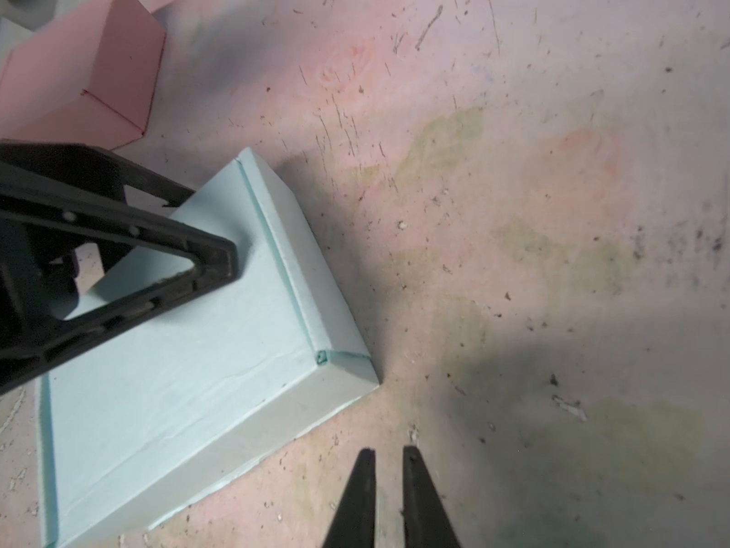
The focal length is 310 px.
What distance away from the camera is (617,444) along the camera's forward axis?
9.8cm

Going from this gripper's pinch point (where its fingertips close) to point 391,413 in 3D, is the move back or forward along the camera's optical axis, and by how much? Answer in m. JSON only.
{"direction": "forward", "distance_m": 0.039}

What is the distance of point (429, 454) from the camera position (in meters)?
0.12

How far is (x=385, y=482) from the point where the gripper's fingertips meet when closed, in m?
0.04

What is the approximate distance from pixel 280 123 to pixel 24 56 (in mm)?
268

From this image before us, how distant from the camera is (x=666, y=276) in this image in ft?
0.34

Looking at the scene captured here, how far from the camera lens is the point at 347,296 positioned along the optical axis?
0.15m

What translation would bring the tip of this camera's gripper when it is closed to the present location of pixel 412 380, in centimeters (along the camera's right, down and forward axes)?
(1.6, -1.1, 4.0)

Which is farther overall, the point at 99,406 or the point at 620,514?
the point at 99,406

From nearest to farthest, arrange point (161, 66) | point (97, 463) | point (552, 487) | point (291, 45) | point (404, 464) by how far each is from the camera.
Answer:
1. point (404, 464)
2. point (552, 487)
3. point (97, 463)
4. point (291, 45)
5. point (161, 66)

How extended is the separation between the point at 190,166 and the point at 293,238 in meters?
0.15

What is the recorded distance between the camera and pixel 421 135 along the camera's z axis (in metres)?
0.16

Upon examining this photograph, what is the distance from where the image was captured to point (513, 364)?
117 mm

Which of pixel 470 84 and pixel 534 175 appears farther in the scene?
pixel 470 84

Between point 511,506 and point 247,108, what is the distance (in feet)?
0.85

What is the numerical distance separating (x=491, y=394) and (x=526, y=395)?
0.01 metres

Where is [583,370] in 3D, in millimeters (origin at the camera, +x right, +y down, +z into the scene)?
(81, 33, 108)

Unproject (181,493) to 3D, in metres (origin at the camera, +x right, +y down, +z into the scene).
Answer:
(-0.081, 0.091, 0.138)

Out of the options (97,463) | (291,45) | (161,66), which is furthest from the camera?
(161,66)

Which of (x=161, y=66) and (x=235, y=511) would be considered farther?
(x=161, y=66)

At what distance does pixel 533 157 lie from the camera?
0.14m

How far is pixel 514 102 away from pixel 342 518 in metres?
0.17

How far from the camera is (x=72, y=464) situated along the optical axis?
138 mm

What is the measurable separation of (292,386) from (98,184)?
0.14m

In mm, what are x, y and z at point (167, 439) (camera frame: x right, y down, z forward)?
(-75, 60, 121)

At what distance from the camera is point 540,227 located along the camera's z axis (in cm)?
12.6

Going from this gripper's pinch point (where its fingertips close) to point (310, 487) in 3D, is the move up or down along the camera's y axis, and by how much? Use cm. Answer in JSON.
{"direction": "down", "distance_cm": 3.6}
